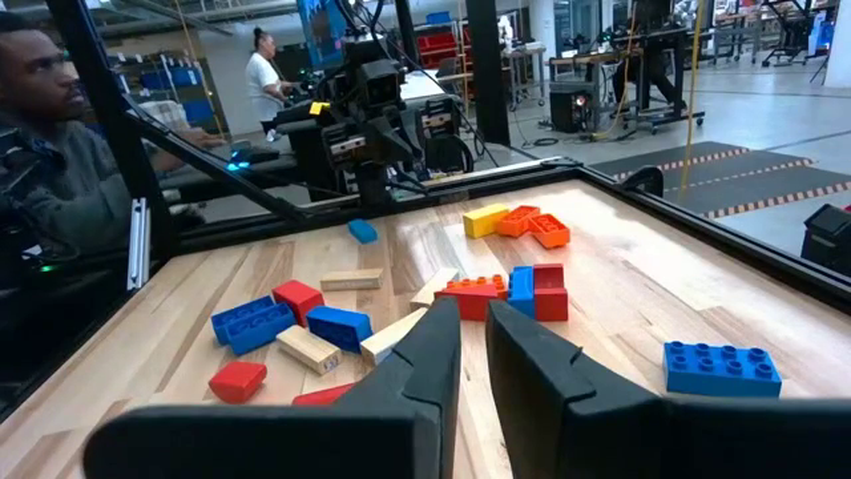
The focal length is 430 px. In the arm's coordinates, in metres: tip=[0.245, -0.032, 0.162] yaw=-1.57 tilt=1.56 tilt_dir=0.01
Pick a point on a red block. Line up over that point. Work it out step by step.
Red block: at (234, 383)
Going straight down, the gripper lands: below the image
Error right in the image ≈ -0.201 m
Error up in the image ≈ 0.192 m
Image right, in the arm's axes = (cos(yaw), sin(yaw)) = (cos(-1.57), sin(-1.57)) = (0.001, -1.000)
Image up, in the arm's axes = (-sin(yaw), cos(yaw)) = (1.000, 0.001)
Move = error right · image right + error up · image up = -0.201 · (0.001, -1.000) + 0.192 · (1.000, 0.001) = (0.192, 0.201) m
Target = tip + move = (0.245, -0.032) + (0.192, 0.201) = (0.437, 0.169) m
Length of the move = √(0.192² + 0.201²) = 0.278 m
Lined up to begin with (within 0.02 m)? 0.278 ≥ 0.02, so no
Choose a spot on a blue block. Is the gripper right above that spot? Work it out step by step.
Blue block: at (708, 370)
Going straight down, the gripper lands: below the image
Error right in the image ≈ 0.153 m
Error up in the image ≈ 0.147 m
Image right, in the arm's axes = (cos(yaw), sin(yaw)) = (cos(-1.57), sin(-1.57)) = (0.001, -1.000)
Image up, in the arm's axes = (-sin(yaw), cos(yaw)) = (1.000, 0.001)
Move = error right · image right + error up · image up = 0.153 · (0.001, -1.000) + 0.147 · (1.000, 0.001) = (0.147, -0.153) m
Target = tip + move = (0.245, -0.032) + (0.147, -0.153) = (0.392, -0.185) m
Length of the move = √(0.147² + (-0.153)²) = 0.212 m
Lined up (within 0.02 m)? 0.212 ≥ 0.02, so no
